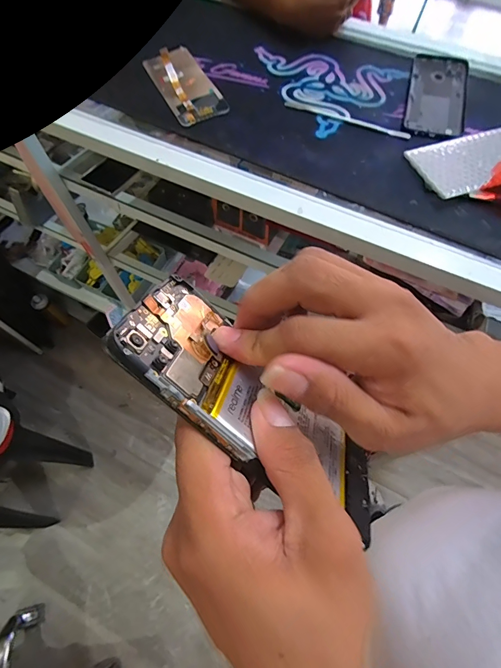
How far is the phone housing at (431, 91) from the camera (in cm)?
50.6
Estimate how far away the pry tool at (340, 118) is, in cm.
48.2
